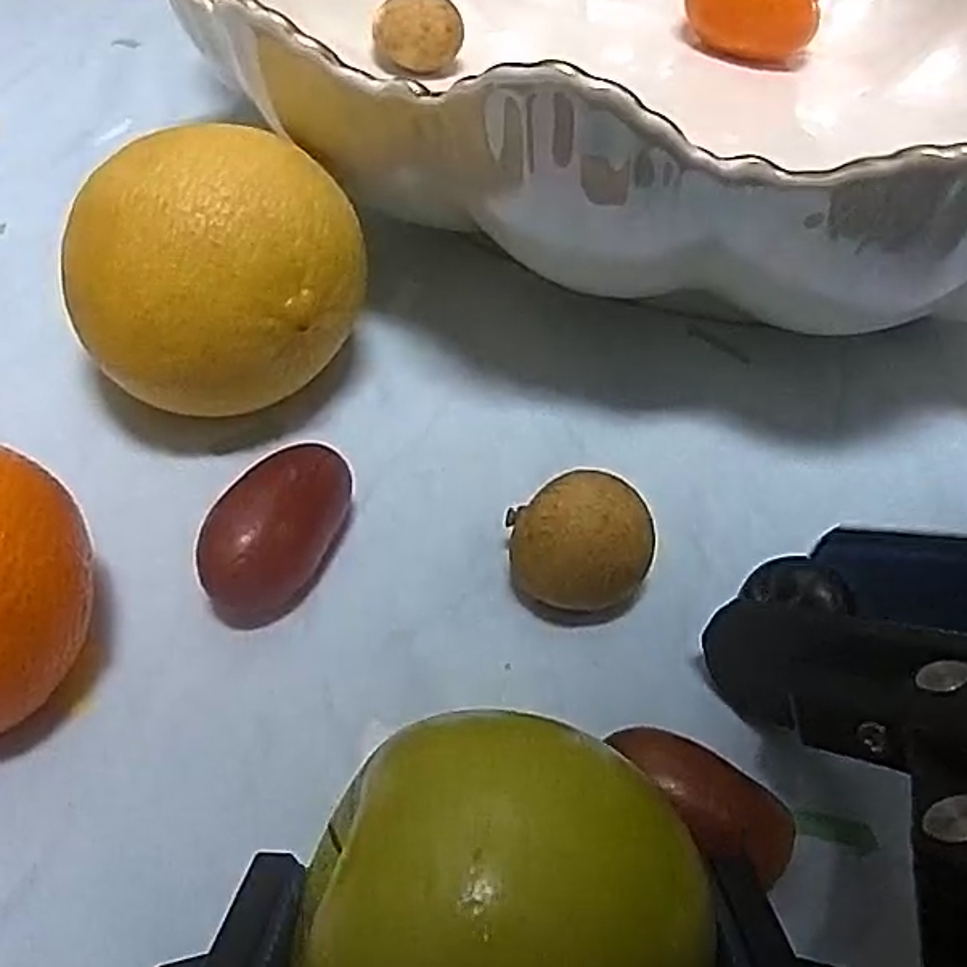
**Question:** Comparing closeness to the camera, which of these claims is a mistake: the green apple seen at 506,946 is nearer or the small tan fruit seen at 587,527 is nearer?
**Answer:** The small tan fruit is nearer.

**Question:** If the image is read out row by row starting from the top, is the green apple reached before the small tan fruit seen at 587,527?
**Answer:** No.

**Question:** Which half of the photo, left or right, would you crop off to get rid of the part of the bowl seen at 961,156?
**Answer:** Right.

